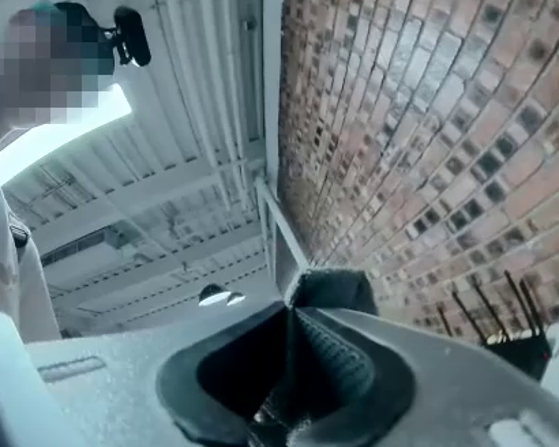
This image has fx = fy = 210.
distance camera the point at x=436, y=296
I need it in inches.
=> 25.6 inches
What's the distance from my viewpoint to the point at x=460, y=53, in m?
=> 0.271 meters
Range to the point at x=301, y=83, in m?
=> 0.928 meters
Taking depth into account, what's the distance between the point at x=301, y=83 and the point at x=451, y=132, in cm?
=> 80.7 centimeters
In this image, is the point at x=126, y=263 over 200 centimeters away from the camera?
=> yes
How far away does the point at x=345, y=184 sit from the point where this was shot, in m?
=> 0.972 meters
